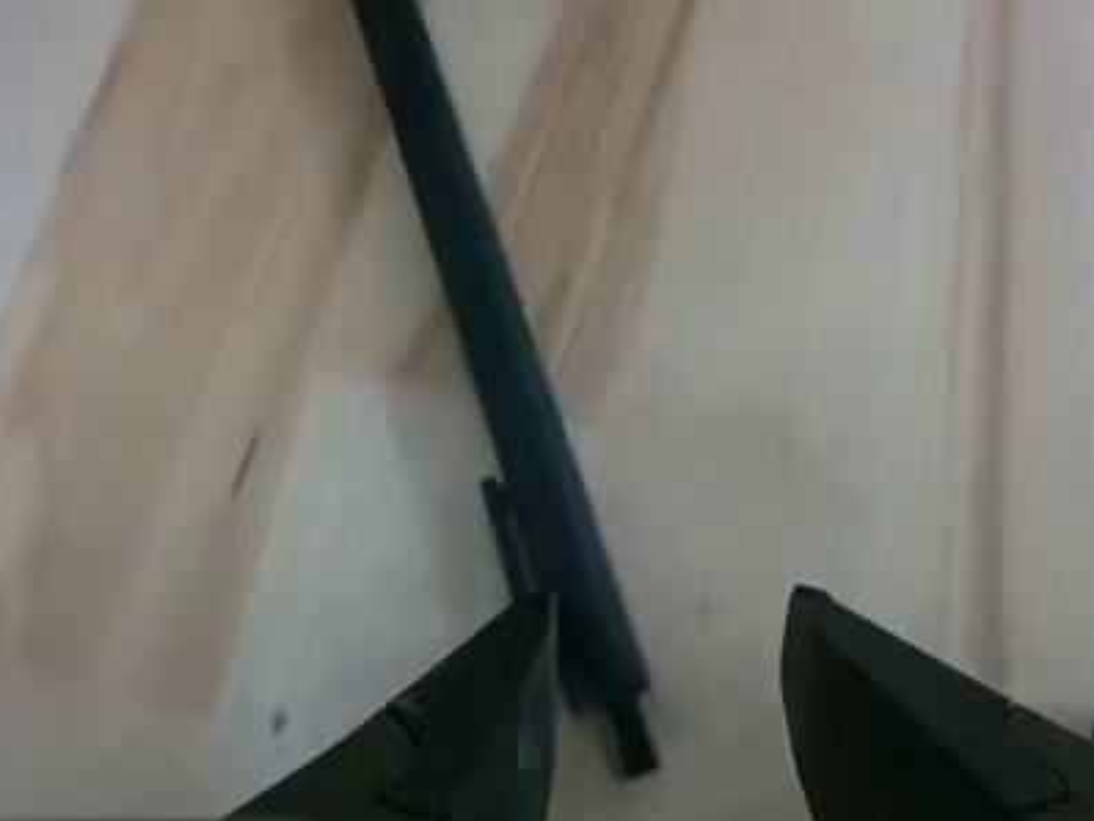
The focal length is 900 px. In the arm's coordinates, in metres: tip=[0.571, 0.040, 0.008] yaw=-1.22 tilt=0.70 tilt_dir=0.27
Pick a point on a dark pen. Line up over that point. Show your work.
Dark pen: pixel (502, 384)
Spot straight below the gripper: (673, 659)
Offset right in the image ≈ -0.025 m
Offset up in the image ≈ 0.038 m
Image right, in the arm's axes = (cos(yaw), sin(yaw)) = (cos(-1.22), sin(-1.22)) = (0.344, -0.939)
Image up, in the arm's axes = (-sin(yaw), cos(yaw)) = (0.939, 0.344)
Move = offset right × image right + offset up × image up = -0.025 × (0.344, -0.939) + 0.038 × (0.939, 0.344) = (0.027, 0.037) m
New position = tip + move = (0.571, 0.040) + (0.027, 0.037) = (0.598, 0.077) m
Length of the move = √(0.027² + 0.037²) = 0.046 m
Already lined up (within 0.02 m)? 0.046 ≥ 0.02, so no
